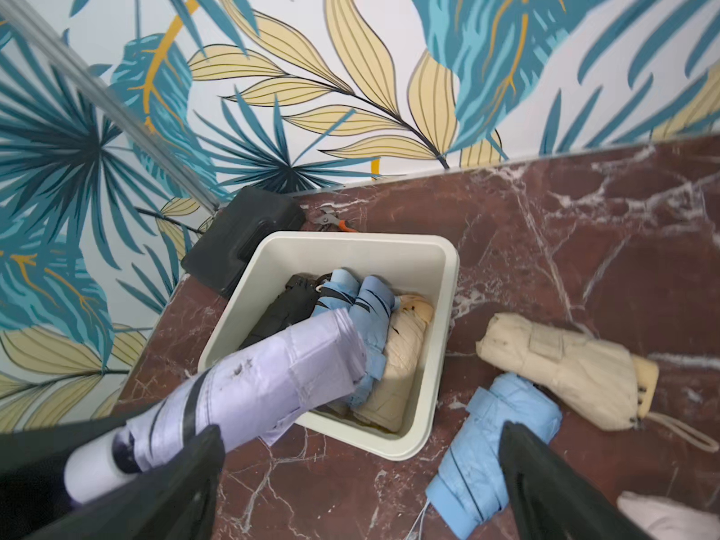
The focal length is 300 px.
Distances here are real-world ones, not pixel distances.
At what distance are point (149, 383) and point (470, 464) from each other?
1.979ft

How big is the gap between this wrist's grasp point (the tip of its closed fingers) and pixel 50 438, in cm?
18.2

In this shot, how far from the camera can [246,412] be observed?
0.531 ft

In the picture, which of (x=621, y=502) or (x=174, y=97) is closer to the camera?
(x=621, y=502)

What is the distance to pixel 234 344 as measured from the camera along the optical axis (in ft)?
1.367

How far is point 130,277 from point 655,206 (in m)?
1.001

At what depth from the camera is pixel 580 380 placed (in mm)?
307

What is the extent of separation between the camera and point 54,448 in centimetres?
16.2

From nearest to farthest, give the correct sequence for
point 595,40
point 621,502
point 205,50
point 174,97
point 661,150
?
point 621,502, point 595,40, point 661,150, point 205,50, point 174,97

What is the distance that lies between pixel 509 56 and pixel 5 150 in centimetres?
85.7

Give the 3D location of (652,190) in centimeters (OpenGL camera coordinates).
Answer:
(42.3, 10.7, -43.2)

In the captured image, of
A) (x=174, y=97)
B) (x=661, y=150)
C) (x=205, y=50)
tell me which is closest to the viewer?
(x=661, y=150)

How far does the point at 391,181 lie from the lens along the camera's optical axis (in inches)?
26.38

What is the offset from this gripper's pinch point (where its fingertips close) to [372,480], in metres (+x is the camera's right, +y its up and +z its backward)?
(0.014, -0.194, -0.284)

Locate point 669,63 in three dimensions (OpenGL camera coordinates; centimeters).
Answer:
(43.3, 26.9, -41.4)

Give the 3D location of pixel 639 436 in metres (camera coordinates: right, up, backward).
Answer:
(0.287, -0.159, -0.310)

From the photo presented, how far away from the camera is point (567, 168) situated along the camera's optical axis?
0.502 m

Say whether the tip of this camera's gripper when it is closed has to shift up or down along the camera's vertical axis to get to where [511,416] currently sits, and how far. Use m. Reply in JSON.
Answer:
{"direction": "down", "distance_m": 0.096}

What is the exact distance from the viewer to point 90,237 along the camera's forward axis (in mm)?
644

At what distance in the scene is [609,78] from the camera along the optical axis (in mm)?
443

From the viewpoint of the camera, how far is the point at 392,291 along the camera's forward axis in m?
0.466

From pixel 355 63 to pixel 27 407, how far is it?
81.7 cm

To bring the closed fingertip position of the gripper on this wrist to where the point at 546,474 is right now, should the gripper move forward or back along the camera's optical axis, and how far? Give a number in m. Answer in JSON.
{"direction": "back", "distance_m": 0.022}

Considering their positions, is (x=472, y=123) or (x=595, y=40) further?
(x=472, y=123)

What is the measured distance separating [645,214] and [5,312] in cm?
103.1

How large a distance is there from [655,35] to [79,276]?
1040mm

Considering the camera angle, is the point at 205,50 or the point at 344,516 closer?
the point at 344,516
